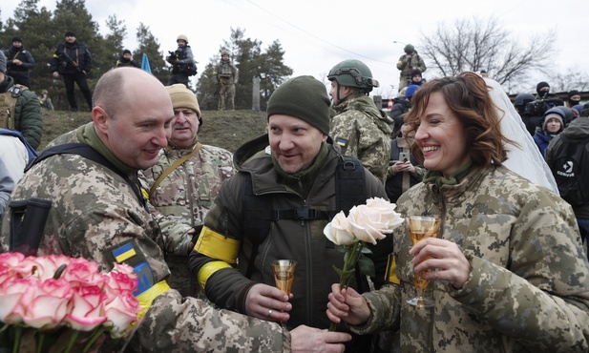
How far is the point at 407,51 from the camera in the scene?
1636cm

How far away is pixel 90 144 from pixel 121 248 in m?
0.72

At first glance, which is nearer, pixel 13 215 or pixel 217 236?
pixel 13 215

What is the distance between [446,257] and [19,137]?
153 inches

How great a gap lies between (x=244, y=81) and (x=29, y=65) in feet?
94.4

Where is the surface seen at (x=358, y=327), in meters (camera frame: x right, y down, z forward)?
(0.35, 0.84, 2.47)

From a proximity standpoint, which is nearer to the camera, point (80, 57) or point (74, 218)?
point (74, 218)

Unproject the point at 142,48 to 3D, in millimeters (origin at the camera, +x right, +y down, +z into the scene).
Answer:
(-14812, -12530, 43625)

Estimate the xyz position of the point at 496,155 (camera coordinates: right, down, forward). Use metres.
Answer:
(1.08, -0.11, 2.38)

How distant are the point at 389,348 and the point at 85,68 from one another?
51.3 ft

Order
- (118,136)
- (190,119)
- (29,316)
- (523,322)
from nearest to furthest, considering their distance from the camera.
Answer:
(29,316), (523,322), (118,136), (190,119)

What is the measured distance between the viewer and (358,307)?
2406 millimetres

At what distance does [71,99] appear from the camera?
16.5 m

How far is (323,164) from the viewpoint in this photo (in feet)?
9.28

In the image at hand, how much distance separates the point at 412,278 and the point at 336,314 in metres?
0.49

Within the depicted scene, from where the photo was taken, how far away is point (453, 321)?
2268 mm

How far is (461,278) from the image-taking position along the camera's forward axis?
1.94 m

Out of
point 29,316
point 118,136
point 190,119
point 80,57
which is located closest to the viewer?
point 29,316

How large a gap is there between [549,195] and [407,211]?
758mm

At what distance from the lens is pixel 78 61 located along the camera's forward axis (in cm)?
1538

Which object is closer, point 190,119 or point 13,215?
point 13,215

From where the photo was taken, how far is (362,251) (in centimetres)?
211

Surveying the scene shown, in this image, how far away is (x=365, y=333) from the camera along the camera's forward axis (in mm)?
2479
